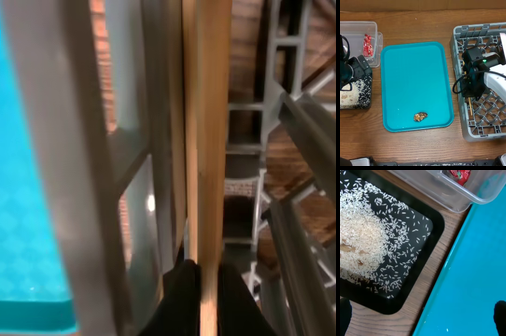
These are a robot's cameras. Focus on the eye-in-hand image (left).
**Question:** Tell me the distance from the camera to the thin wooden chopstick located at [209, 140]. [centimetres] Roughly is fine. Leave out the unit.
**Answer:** 8

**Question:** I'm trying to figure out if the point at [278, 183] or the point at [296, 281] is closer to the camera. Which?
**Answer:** point at [296, 281]

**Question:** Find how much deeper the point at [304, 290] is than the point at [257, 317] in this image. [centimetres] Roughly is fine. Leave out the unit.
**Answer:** 4

